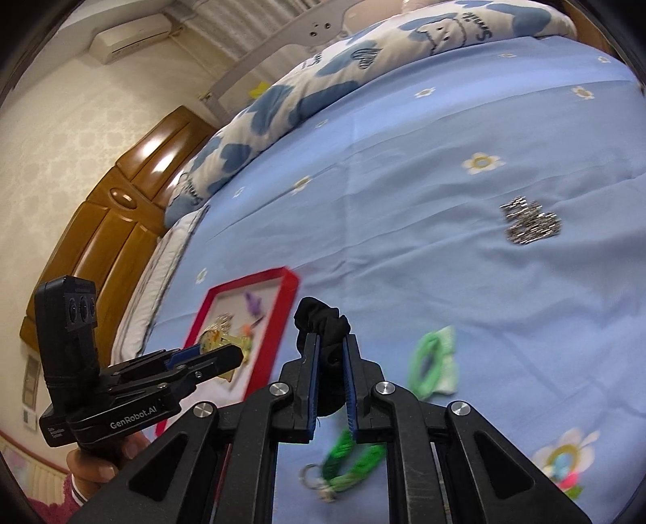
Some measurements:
<question>Can you tell me whether the spot at (160,107) or the spot at (168,261) is closer to the camera? Return JSON.</question>
<answer>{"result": "spot at (168,261)"}</answer>
<question>Can you tell me whether the spot at (187,144) or the spot at (353,294) is closer to the camera? Return JSON.</question>
<answer>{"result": "spot at (353,294)"}</answer>
<question>Can you tell me whether the spot at (443,165) or the spot at (214,324) is closer to the camera? Return JSON.</question>
<answer>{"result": "spot at (443,165)"}</answer>
<question>For the log: distance between the spot at (327,447) and the spot at (353,294)? [meters] Roughly is fine. Return JSON.</question>
<answer>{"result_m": 0.15}</answer>
